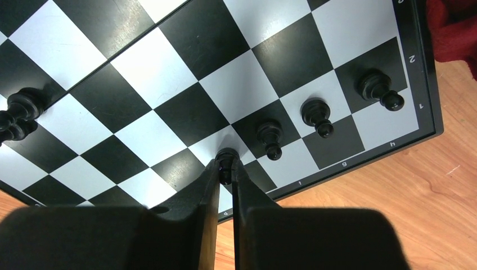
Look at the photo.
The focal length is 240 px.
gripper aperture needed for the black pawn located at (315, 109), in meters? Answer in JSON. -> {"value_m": 0.014}
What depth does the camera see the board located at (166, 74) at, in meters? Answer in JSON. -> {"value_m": 0.124}
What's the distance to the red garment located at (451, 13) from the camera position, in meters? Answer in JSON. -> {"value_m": 0.105}
